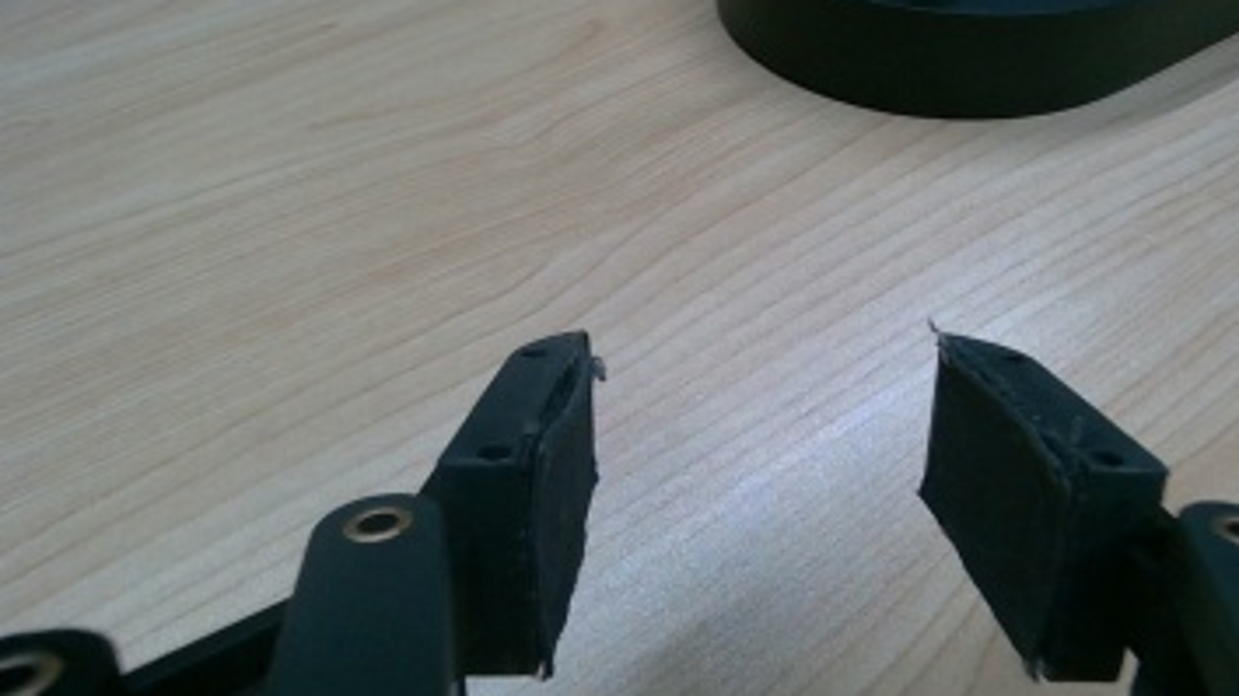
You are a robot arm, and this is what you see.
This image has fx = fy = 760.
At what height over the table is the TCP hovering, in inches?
1.4 inches.
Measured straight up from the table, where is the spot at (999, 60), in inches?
0.7 inches.
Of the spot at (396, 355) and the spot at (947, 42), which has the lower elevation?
The spot at (396, 355).
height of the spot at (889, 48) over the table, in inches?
0.7 inches.
